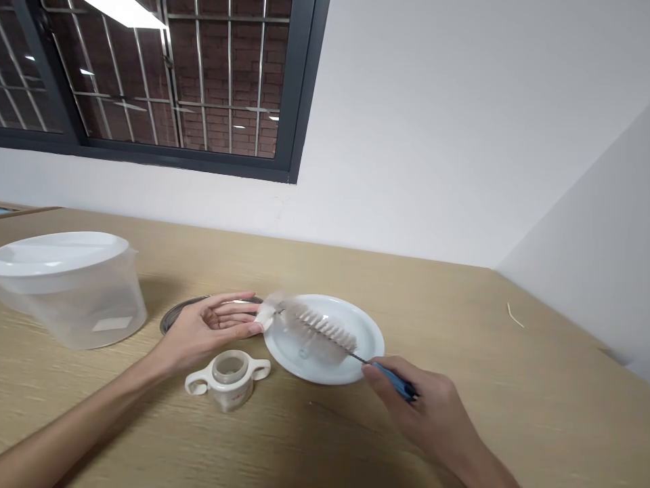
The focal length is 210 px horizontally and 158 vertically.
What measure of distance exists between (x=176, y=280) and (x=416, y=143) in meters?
1.19

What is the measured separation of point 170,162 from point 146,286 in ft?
2.02

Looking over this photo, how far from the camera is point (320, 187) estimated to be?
1.13 meters

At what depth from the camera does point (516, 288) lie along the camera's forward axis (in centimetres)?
79.3

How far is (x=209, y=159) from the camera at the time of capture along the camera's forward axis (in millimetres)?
704

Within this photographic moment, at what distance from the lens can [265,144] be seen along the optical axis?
4.701ft

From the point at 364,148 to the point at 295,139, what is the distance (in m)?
0.53

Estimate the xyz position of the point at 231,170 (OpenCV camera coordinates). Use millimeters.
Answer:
(-341, -353, 726)

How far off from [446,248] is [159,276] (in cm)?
118.2

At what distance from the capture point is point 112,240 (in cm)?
26.4

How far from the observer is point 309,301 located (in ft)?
1.20

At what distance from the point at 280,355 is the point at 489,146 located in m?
1.23

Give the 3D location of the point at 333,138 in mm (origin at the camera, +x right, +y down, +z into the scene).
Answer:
(38, -700, 1067)

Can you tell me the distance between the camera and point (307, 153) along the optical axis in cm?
107.5

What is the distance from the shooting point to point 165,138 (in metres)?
1.51

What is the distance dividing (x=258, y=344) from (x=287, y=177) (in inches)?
25.65

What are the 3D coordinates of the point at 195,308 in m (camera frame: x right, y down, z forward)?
(-0.162, 0.107, 0.242)

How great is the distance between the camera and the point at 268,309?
0.26m
